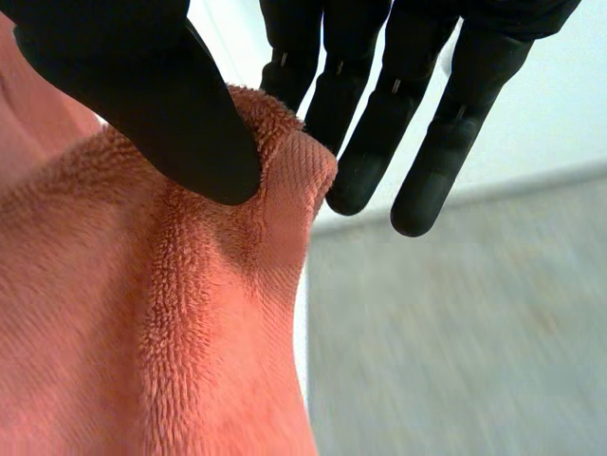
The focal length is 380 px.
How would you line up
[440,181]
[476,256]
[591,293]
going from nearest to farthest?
[440,181] → [591,293] → [476,256]

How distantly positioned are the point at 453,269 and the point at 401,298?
0.381 ft

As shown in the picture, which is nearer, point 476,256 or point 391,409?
point 391,409

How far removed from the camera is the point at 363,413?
59.1 cm

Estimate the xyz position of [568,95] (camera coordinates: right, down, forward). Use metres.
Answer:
(0.514, -0.248, 0.708)

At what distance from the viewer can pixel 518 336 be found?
59.5 cm

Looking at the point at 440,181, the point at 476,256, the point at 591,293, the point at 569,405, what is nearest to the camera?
the point at 440,181

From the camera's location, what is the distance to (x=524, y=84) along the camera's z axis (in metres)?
0.691

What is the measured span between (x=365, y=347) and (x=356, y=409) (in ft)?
0.351

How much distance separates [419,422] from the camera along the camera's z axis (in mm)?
559

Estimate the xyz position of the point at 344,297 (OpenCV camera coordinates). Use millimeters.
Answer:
(89, 145, 747)

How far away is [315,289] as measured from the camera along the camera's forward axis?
2.565ft

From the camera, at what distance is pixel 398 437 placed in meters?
0.554

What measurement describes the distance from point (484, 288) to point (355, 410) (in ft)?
1.028

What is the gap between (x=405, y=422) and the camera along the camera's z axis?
56.5 centimetres

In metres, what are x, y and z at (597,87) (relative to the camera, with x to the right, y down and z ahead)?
(0.561, -0.258, 0.698)

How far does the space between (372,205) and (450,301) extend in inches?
10.37

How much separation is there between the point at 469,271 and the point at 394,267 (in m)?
0.142

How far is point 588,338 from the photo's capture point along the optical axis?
563mm

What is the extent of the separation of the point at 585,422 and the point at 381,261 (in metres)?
0.400

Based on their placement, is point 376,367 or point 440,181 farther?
point 376,367

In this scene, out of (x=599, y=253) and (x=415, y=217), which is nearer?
(x=415, y=217)

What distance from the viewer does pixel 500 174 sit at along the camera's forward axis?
2.662 feet
